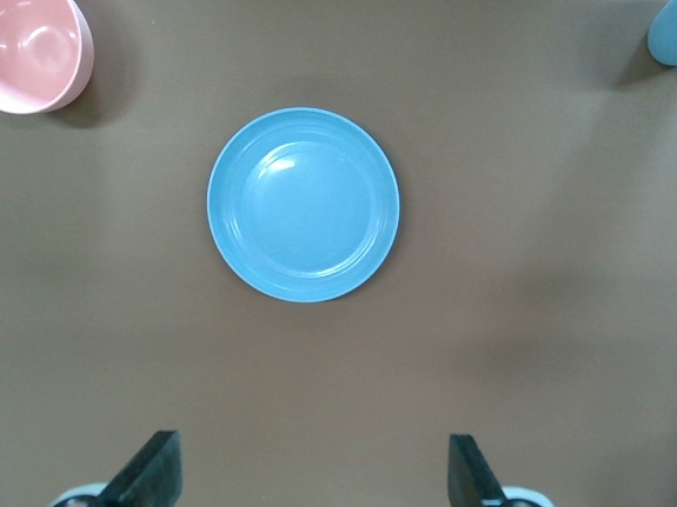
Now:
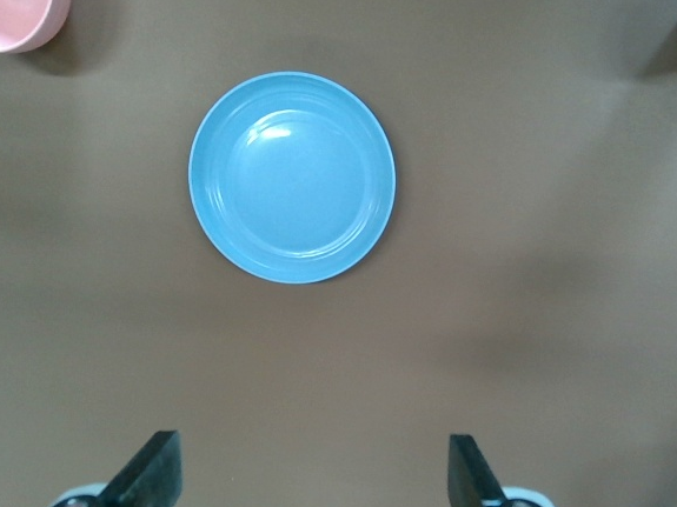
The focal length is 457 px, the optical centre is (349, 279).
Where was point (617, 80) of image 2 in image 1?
[595, 91]
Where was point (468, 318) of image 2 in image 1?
[477, 322]
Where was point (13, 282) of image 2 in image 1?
[47, 322]
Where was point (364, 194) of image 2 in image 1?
[371, 214]
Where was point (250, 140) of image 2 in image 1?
[261, 172]
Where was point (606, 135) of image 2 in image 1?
[591, 142]
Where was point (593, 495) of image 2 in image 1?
[616, 487]
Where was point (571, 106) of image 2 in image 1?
[556, 118]
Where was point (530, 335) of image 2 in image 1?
[539, 335]
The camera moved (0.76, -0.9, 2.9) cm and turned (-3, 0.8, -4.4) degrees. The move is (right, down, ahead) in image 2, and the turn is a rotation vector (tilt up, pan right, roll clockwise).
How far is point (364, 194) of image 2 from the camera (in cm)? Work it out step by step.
In image 1: (371, 214)
Lens distortion: small
Without the rotation = (371, 214) rotated by (3, -0.8, 4.4) degrees = (371, 191)
Disparity in x = 371 − 364 = 7 px, too small to triangulate
Depth ≈ 44.9 cm
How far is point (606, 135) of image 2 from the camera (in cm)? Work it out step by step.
In image 1: (591, 142)
Lens distortion: small
Without the rotation = (591, 142) rotated by (3, -0.8, 4.4) degrees = (597, 136)
Disparity in x = 597 − 606 = -9 px, too small to triangulate
Depth ≈ 42.7 cm
